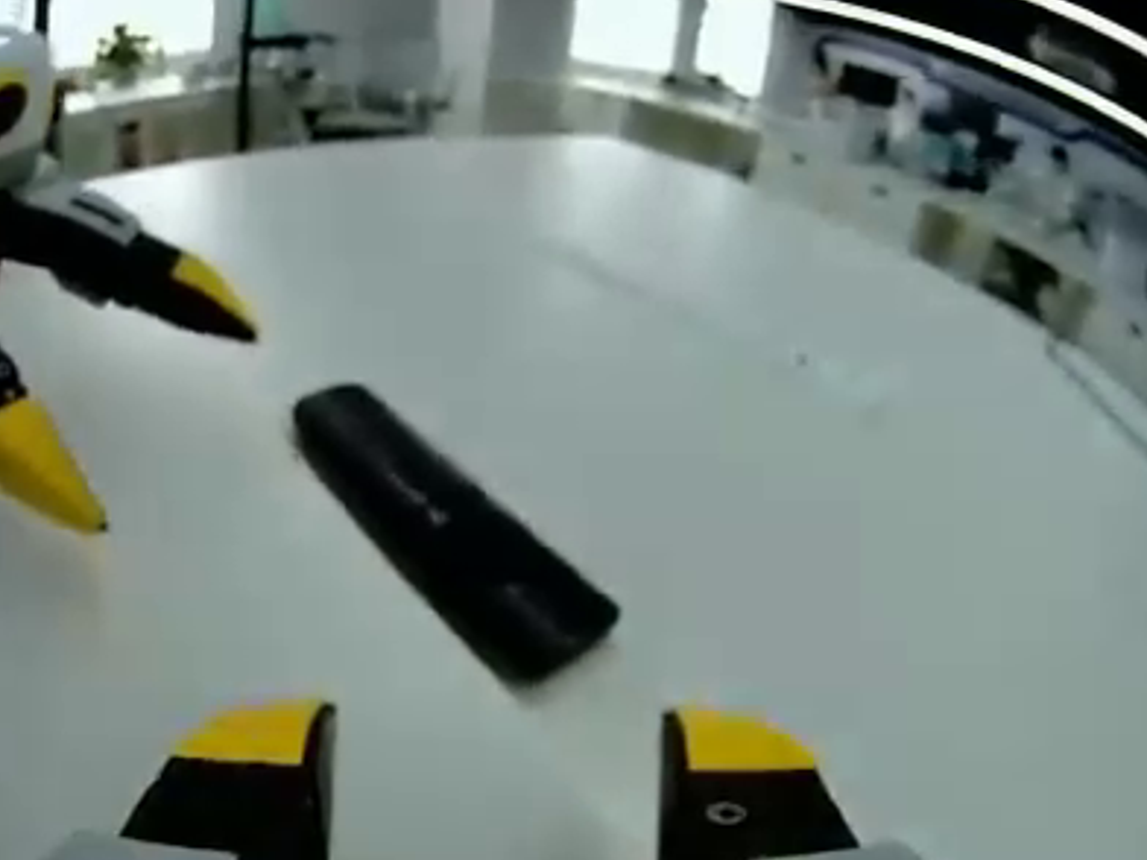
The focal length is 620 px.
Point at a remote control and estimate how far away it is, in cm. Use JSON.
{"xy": [449, 527], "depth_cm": 20.4}
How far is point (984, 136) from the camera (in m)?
3.05
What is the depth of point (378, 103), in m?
2.75
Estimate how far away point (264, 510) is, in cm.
21.4
